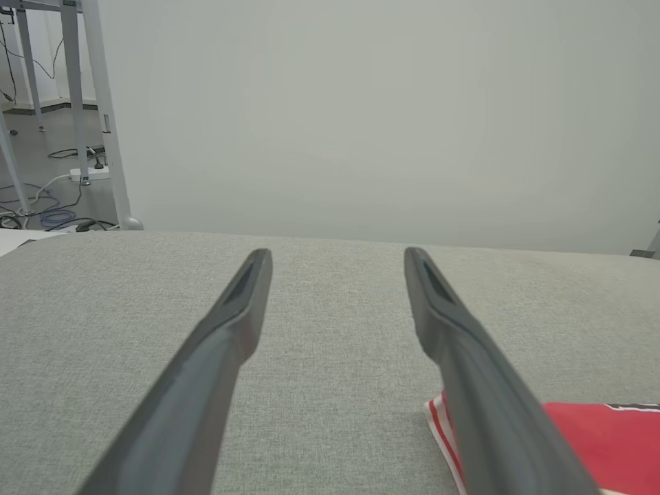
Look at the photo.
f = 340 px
Q1. Camera-to-pixel [603, 440] range in cm?
A1. 23.7 cm

Q2. What's the camera's distance to pixel [498, 77] in cm?
A2. 58.0 cm

Q3. If I'm looking through this camera, how far away is pixel [3, 61] in cm?
A3. 197.8 cm

Q4. Let me know the depth of pixel [176, 471]. Report lengths in cm.
A4. 5.3 cm

Q5. Report the depth value at pixel [71, 165]. Report lengths in cm.
A5. 157.4 cm

